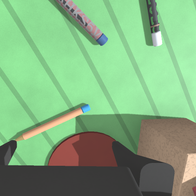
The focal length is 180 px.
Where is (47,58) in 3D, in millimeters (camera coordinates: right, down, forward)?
(-54, -41, 183)

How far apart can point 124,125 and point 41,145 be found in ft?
0.347

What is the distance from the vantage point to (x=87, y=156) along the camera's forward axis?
22.3cm

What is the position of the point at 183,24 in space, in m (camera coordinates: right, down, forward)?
(0.092, -0.081, 0.214)

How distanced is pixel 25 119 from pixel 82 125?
6.7cm

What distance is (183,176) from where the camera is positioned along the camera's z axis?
168mm

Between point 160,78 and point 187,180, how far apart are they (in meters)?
0.110

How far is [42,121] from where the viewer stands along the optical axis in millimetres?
200

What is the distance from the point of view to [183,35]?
8.56 inches

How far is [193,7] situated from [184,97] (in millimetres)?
103

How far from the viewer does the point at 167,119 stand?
0.240 meters

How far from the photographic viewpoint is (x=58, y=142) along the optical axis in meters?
0.212

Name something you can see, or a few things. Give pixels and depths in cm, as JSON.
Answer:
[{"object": "box", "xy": [190, 152], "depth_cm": 16.6}, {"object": "coaster", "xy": [84, 150], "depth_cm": 22.0}, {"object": "pen", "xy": [54, 123], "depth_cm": 19.6}]

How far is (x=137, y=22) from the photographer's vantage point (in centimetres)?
19.9

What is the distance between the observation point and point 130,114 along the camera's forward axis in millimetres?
228
